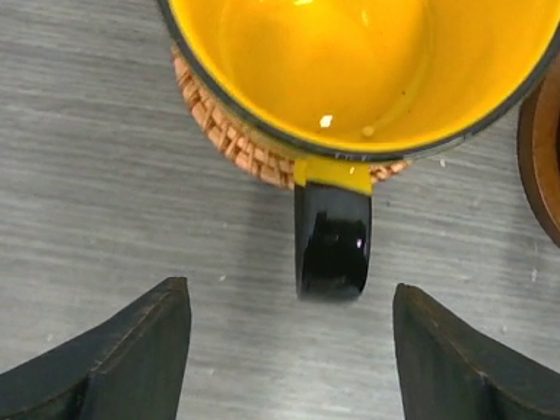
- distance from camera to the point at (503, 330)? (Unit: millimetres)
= 212
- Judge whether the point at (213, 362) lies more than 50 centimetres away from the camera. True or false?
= false
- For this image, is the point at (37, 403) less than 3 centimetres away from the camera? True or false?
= false
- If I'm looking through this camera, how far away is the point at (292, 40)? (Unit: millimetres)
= 193
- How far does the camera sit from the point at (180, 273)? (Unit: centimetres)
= 20.6
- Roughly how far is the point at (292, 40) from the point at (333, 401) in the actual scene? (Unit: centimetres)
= 13.0
